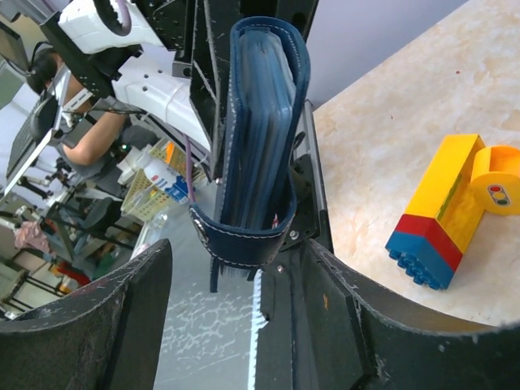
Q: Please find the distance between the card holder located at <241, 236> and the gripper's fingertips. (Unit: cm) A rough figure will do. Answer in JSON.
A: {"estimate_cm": 3}
